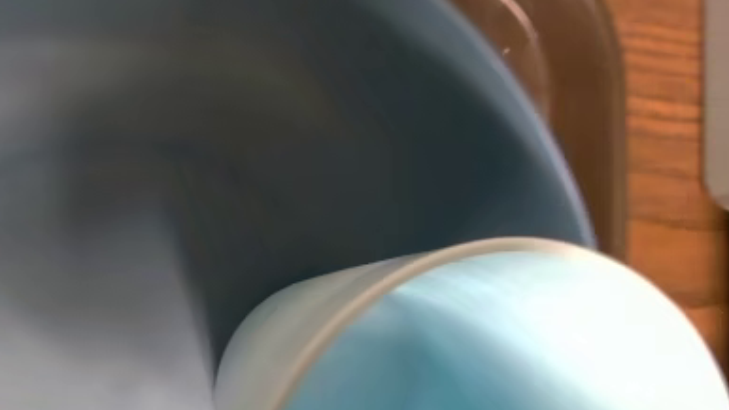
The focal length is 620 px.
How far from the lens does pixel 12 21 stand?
0.430 ft

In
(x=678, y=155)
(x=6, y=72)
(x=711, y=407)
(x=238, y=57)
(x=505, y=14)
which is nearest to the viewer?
(x=711, y=407)

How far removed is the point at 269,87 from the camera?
158mm

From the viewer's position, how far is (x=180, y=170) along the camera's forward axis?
0.495 feet

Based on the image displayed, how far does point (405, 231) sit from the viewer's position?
0.550 feet

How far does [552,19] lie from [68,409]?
170 millimetres

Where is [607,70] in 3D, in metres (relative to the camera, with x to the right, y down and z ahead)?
(0.071, -0.039, 0.193)

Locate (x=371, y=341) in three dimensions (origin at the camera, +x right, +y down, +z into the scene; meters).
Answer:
(0.001, 0.034, 0.152)

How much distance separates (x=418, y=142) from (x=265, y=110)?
42mm

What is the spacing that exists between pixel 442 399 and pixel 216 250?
0.068 m

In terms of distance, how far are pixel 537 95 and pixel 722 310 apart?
0.334 feet

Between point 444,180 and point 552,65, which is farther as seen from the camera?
point 552,65

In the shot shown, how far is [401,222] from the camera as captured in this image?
6.61 inches

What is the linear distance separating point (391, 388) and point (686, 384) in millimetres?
74

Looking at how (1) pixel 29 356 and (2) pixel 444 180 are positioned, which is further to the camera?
(2) pixel 444 180

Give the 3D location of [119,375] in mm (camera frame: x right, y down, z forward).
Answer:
(-59, 41, 140)

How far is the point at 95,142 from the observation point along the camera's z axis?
0.142 metres

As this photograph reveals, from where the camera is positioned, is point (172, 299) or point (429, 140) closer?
point (172, 299)

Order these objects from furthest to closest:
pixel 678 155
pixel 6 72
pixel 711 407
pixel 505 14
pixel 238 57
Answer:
1. pixel 678 155
2. pixel 505 14
3. pixel 238 57
4. pixel 6 72
5. pixel 711 407

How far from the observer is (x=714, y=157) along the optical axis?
21.7 centimetres

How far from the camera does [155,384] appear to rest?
143 millimetres

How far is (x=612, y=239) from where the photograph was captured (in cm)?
20.0
